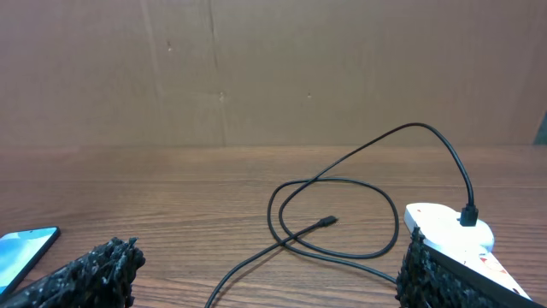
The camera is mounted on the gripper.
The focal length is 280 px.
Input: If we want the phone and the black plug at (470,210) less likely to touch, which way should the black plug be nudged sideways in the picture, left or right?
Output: right
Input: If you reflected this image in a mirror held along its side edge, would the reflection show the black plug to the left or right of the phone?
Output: left
